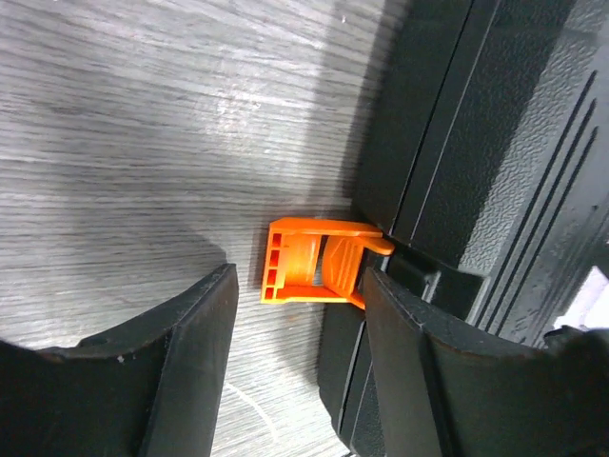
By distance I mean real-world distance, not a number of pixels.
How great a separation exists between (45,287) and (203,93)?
76 mm

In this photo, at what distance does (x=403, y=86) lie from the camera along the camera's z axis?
0.430 feet

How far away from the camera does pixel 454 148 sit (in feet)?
0.384

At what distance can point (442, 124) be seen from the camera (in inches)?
4.68

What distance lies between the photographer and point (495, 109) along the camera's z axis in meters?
0.107

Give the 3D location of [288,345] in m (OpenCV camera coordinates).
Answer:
(-0.008, 0.060, 0.195)

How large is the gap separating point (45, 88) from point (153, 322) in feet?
0.208

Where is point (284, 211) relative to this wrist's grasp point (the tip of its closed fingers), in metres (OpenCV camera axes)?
(-0.006, -0.024, 0.002)

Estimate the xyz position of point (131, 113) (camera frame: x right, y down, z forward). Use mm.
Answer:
(-49, -33, 104)

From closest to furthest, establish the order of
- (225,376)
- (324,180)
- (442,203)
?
(442,203), (324,180), (225,376)

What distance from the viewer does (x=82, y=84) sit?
94 millimetres

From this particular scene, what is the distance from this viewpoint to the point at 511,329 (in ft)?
0.551

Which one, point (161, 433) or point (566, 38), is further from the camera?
point (566, 38)

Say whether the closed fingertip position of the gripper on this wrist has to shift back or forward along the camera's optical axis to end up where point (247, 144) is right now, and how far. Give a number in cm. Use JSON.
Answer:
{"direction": "back", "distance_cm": 2.1}

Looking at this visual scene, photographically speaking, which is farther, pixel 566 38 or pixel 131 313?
pixel 131 313

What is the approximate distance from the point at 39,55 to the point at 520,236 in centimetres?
14.6

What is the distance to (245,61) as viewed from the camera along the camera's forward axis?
0.376ft

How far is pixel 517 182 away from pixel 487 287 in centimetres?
3.9

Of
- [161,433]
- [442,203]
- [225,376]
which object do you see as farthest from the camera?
[225,376]

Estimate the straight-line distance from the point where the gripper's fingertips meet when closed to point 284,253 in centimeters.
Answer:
0.9

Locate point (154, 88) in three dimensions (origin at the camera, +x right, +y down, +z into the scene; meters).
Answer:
(-0.042, -0.040, 0.104)

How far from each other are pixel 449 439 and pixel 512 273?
86mm

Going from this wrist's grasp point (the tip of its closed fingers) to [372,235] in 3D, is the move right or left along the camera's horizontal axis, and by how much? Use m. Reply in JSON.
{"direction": "right", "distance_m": 0.030}

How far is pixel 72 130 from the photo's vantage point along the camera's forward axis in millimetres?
98

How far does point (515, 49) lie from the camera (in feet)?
0.332

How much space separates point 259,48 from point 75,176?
2.60 inches

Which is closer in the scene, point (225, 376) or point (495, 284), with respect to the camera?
point (495, 284)
